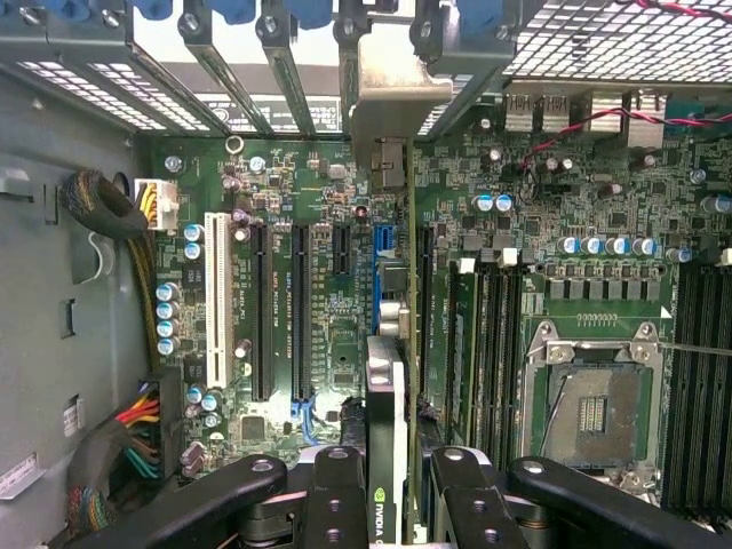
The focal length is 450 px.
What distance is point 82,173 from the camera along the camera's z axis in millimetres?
168

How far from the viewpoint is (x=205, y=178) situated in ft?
0.737

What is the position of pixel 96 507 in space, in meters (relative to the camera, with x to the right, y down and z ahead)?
(-0.101, 0.086, 0.168)

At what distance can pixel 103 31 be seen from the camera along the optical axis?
0.115 m

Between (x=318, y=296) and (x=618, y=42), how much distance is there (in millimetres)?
164

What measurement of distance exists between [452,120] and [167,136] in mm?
139

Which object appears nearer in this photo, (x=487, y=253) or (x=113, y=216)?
(x=113, y=216)

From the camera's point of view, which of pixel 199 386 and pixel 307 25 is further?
pixel 199 386

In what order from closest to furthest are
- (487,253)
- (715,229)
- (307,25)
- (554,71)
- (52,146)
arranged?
1. (307,25)
2. (52,146)
3. (554,71)
4. (487,253)
5. (715,229)

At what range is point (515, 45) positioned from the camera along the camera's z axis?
0.394ft

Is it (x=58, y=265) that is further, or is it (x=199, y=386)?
(x=199, y=386)

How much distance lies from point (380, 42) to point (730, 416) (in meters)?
0.271

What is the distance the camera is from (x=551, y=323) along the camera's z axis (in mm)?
237

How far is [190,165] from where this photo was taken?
0.734 ft

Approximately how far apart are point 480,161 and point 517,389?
121 millimetres

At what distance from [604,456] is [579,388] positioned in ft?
0.138

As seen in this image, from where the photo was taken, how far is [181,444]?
0.750ft

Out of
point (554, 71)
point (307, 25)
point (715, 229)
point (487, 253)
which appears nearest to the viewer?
point (307, 25)

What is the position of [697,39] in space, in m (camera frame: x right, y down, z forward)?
(0.114, -0.082, 0.153)

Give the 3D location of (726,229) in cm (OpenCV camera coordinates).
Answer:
(19.3, -2.7, 23.7)

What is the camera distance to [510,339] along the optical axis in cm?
23.5

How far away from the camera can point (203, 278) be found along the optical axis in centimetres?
22.6

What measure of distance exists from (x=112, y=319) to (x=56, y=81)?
0.102m
